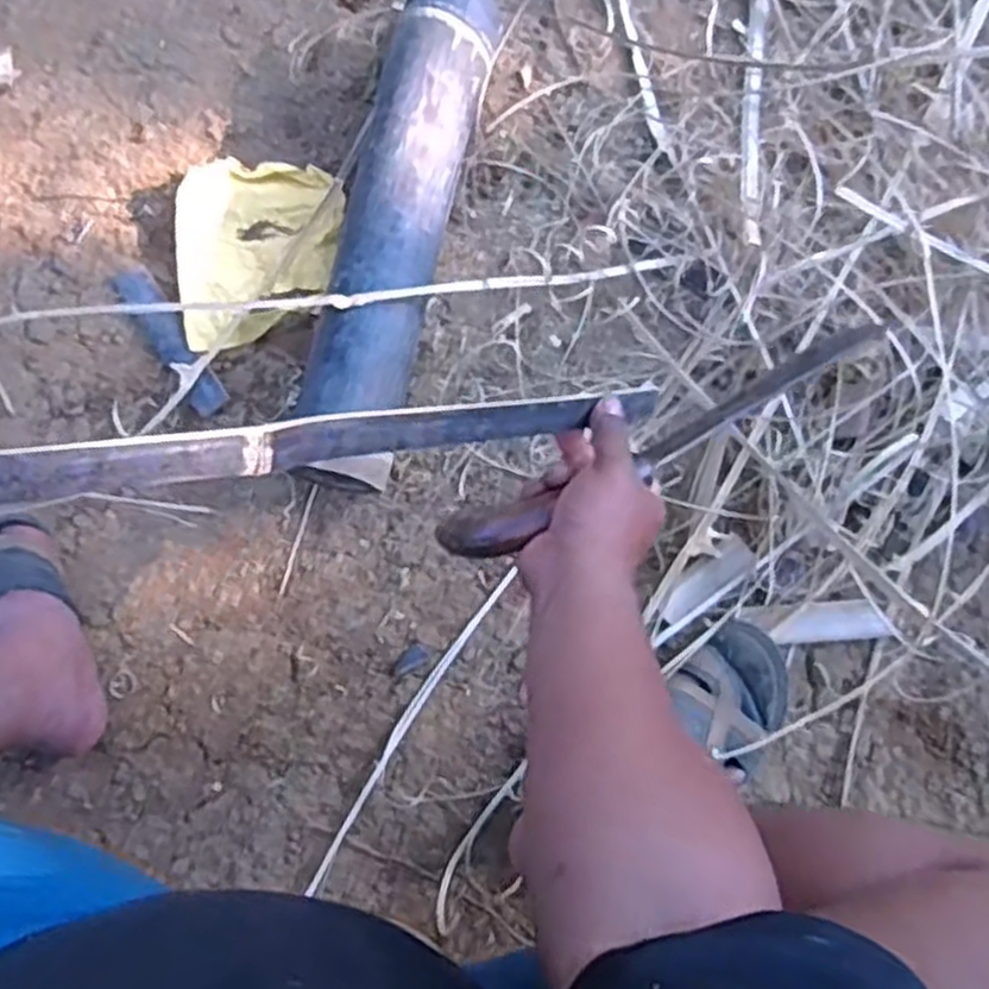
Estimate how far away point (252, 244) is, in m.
0.86
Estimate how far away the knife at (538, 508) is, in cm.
63.3
